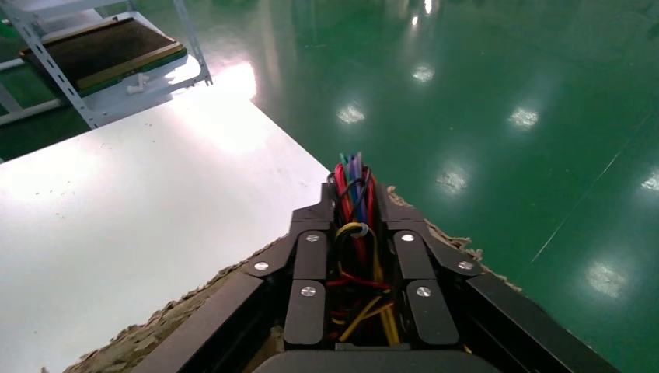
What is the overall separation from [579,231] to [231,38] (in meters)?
2.65

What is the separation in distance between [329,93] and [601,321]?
1676 mm

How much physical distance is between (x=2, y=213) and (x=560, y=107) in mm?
2261

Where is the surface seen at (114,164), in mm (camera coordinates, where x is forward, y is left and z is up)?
(652, 421, 51)

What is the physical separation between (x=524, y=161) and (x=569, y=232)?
0.40 metres

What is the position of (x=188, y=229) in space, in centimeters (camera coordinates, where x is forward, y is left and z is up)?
(53.6, 22.8, -6.2)

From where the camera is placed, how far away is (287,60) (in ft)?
7.86

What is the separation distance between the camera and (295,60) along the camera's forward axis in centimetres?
238.8

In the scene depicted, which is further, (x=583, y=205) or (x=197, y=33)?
(x=197, y=33)

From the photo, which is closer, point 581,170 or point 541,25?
point 581,170

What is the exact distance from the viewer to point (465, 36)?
8.084 ft

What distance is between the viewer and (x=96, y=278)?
0.48 m

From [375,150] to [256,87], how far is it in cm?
95.8

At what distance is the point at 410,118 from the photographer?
1856 millimetres

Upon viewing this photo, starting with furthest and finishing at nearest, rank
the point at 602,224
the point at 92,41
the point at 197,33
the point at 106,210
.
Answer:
the point at 197,33 > the point at 92,41 > the point at 602,224 > the point at 106,210

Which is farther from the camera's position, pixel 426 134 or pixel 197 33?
pixel 197 33

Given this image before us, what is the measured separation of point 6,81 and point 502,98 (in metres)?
3.09

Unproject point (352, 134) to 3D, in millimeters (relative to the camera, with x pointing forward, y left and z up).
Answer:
(1799, -107, 299)

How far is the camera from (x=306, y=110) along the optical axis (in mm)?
1960

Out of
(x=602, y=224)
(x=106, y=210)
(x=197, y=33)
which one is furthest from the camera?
(x=197, y=33)

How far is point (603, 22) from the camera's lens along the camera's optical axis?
2.48 meters

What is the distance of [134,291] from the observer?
1.533 feet

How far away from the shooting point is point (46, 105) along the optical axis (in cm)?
188.1
